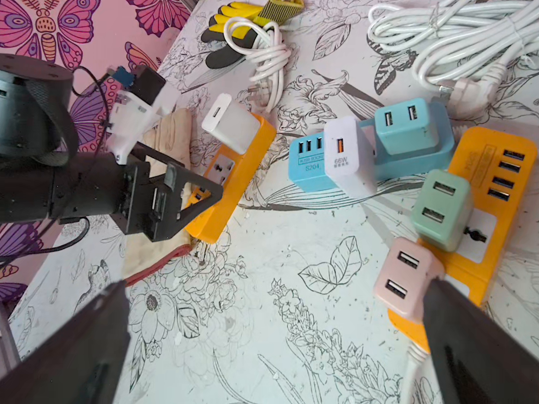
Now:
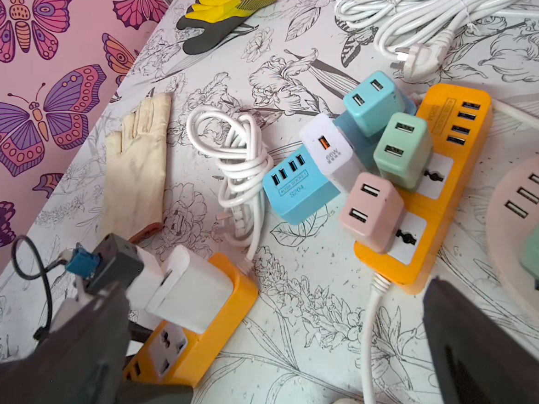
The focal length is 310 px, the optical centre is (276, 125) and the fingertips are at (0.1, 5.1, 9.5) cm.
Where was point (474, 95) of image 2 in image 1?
[518, 143]
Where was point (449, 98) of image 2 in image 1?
[488, 144]
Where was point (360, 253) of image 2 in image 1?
[397, 323]
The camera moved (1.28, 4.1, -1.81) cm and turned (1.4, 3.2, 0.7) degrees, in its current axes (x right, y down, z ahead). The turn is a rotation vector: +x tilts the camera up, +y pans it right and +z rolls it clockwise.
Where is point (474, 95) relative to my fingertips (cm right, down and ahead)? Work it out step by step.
Match in image 1: (518, 143)
Lens distortion: small
Corrected for the turn = (518, 143) rotated by (-1.4, -3.2, -0.7) degrees = (492, 147)
Shift in y = 147 - 95 = 52 px
Pixels from centre = 147 - 125 = 22 px
Depth = (focal length · move down - pixels from centre · move ahead) / shift = (310 · 4.1 - 22 · (-1.81)) / 52 = (1271 - (-39.82)) / 52 = 1310.82 / 52 = 25.2 cm
Right of the camera ≈ 16.2 cm
Down from the camera ≈ -2.2 cm
Offset = (right, down, depth) - fingertips = (16.2, -2.2, 25.2) - (0.1, 5.1, 9.5) = (16.1, -7.3, 15.7) cm
Would closing now pinch that exact spot? no
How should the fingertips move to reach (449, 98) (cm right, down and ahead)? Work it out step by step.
Match in image 1: (488, 144)
Lens distortion: small
Corrected for the turn = (488, 144) rotated by (-1.4, -3.2, -0.7) degrees = (464, 148)
Shift in y = 148 - 98 = 50 px
Pixels from centre = 148 - 125 = 23 px
Depth = (focal length · move down - pixels from centre · move ahead) / shift = (310 · 4.1 - 23 · (-1.81)) / 50 = (1271 - (-41.63)) / 50 = 1312.63 / 50 = 26.3 cm
Right of the camera ≈ 14.7 cm
Down from the camera ≈ -2.1 cm
Offset = (right, down, depth) - fingertips = (14.7, -2.1, 26.3) - (0.1, 5.1, 9.5) = (14.6, -7.2, 16.8) cm
Would closing now pinch that exact spot? no
